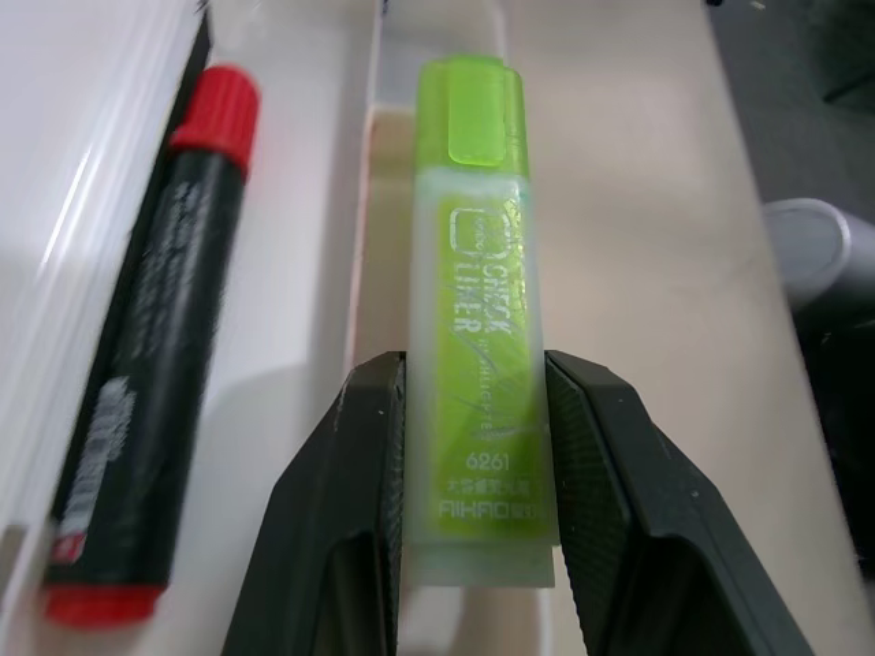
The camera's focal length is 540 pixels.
* **object width the green marker @ (479, 301):** 2.2 cm
* **the green marker @ (479, 301) z-depth:** 9.2 cm
